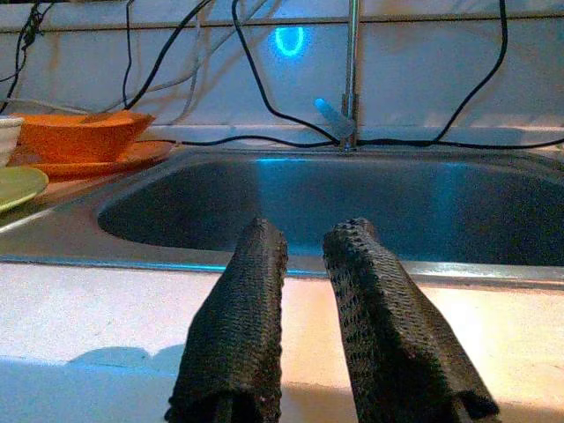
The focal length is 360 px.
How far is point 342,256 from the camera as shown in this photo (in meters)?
0.089

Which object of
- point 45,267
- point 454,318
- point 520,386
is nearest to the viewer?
point 520,386

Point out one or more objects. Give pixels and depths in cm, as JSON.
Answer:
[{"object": "slim metal tap", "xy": [352, 70], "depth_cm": 52.1}]

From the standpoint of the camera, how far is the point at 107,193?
1.085ft

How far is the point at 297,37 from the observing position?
0.550m

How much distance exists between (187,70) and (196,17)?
8.6cm

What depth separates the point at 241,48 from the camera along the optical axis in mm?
573

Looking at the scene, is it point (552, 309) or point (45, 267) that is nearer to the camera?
point (552, 309)

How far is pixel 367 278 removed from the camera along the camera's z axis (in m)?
0.072

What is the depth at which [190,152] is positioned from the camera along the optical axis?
542 mm

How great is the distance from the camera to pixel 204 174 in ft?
1.629

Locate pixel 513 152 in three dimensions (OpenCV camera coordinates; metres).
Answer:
(0.350, -0.082, 0.526)

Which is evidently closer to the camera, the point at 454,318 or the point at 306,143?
the point at 454,318

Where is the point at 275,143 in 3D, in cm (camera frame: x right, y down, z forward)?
(-1.0, -10.7, 59.9)

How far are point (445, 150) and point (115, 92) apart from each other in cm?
56.1

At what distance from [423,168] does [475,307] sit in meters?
0.385

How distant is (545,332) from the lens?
0.434 feet

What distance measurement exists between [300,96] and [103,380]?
1.735 feet
